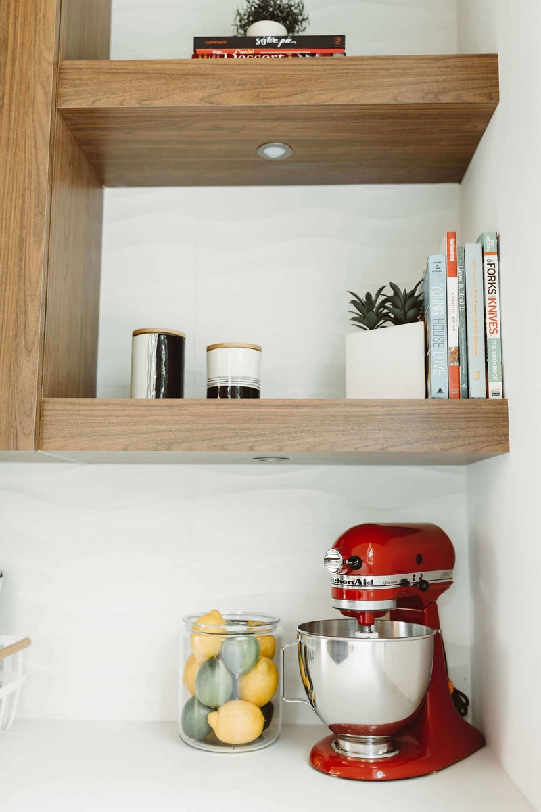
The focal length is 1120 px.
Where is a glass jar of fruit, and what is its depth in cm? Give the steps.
Pixel: (230, 681)
Edge pixels: (227, 750), (234, 612)
Span in the image = √((234 − 227)² + (750 − 612)²) = 138 px
Actual span ≈ 20.3 cm
Depth = focal length × actual span / span in the image = 1120 × 20.3 / 138 = 164.8 cm
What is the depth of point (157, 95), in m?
1.656
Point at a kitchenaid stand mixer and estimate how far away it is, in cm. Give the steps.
Pixel: (383, 658)
Edge pixels: (383, 526), (383, 779)
Span in the image = 779 − 526 = 253 px
Actual span ≈ 35.4 cm
Depth = focal length × actual span / span in the image = 1120 × 35.4 / 253 = 156.7 cm
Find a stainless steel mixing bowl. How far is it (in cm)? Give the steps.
Pixel: (365, 678)
Edge pixels: (303, 622), (409, 720)
Span in the image = √((409 − 303)² + (720 − 622)²) = 144 px
Actual span ≈ 19.7 cm
Depth = focal length × actual span / span in the image = 1120 × 19.7 / 144 = 153.2 cm
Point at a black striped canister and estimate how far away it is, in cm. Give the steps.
Pixel: (157, 363)
Edge pixels: (157, 328), (157, 397)
Span in the image = 397 − 328 = 69 px
Actual span ≈ 10.4 cm
Depth = focal length × actual span / span in the image = 1120 × 10.4 / 69 = 168.8 cm
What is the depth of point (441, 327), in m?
1.613
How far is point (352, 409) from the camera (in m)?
1.566
